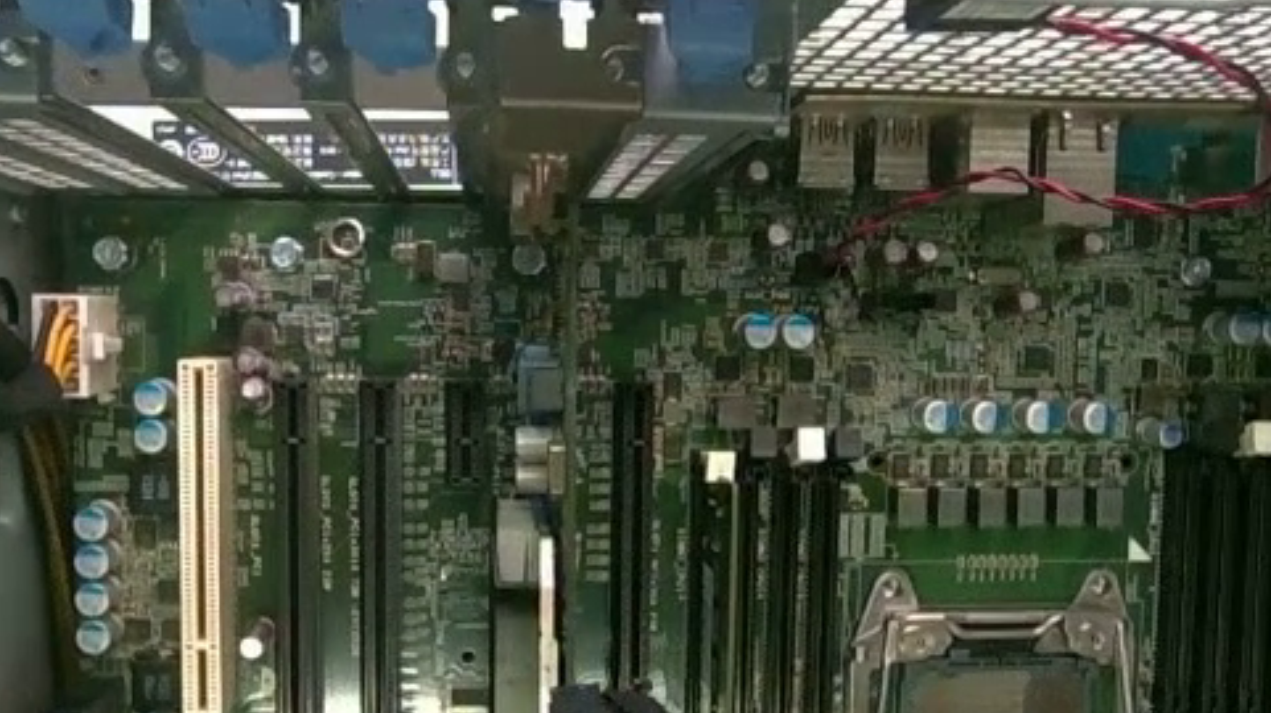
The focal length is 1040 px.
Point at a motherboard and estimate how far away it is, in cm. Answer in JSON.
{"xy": [432, 463], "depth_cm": 25.5}
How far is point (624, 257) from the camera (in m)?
0.26
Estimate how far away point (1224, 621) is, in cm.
26.8
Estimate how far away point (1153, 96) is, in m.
0.22
